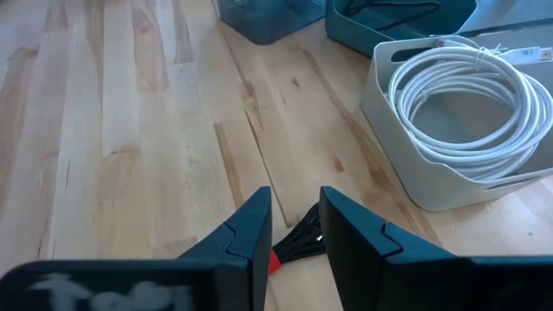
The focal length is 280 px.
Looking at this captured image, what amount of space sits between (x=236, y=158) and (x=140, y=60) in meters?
0.23

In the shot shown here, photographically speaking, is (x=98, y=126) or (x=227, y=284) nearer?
(x=227, y=284)

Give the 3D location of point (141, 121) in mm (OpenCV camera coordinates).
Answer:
(-168, -40, 351)

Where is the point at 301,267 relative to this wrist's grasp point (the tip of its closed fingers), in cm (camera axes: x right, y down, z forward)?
(1.4, 8.8, 15.2)

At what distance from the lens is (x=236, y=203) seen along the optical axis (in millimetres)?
295

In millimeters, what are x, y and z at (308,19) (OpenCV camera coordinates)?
(55, -229, 478)

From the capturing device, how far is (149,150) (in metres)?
0.33

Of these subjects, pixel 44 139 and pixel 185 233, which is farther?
pixel 44 139

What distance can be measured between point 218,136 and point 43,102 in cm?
23.6

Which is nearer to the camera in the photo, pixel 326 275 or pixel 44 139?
pixel 326 275

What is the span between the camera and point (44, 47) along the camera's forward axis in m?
0.42

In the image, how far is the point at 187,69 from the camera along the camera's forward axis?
1.345ft

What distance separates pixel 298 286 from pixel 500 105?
293mm

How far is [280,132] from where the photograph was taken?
0.35 meters

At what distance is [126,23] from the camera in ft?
1.53

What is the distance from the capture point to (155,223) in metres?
0.28

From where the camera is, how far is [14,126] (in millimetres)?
336

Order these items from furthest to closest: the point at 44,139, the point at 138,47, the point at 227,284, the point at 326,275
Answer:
1. the point at 138,47
2. the point at 44,139
3. the point at 326,275
4. the point at 227,284

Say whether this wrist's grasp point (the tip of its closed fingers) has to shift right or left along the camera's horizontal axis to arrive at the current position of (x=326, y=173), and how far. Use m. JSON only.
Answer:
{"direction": "right", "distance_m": 0.047}

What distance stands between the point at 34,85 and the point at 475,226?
57.1 cm

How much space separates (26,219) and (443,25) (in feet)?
2.01

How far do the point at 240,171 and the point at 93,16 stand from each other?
40.1cm

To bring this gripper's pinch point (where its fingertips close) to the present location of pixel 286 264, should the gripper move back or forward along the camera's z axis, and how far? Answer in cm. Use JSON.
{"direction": "forward", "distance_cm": 15.3}

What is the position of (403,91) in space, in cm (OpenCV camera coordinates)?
(15.2, -7.5, 33.4)

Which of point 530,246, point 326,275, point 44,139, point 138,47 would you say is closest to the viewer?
point 326,275

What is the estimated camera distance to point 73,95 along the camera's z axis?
36.9 centimetres

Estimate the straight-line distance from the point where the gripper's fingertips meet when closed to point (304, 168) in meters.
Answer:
0.22
